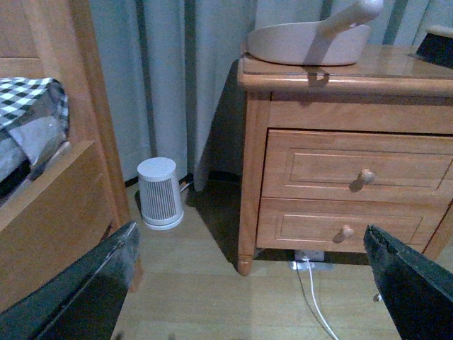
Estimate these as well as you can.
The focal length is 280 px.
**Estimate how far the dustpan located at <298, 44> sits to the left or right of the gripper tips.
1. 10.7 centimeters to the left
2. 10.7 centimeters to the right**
2.

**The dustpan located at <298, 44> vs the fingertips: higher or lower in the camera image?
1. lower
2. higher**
2.

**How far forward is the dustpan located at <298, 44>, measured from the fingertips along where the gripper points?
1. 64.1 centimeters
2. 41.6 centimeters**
2.

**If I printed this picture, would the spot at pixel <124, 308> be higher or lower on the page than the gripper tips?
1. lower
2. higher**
1.

